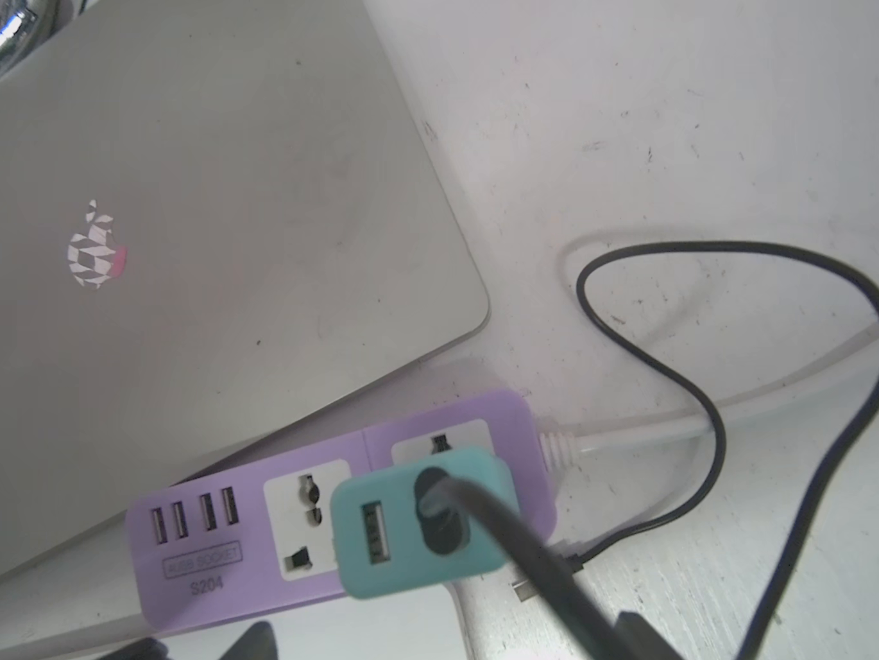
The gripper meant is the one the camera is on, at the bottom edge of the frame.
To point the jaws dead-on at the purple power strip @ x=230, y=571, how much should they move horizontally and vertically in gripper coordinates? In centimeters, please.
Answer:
6.2cm left, 3.6cm down
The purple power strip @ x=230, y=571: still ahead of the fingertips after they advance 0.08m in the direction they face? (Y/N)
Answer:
N
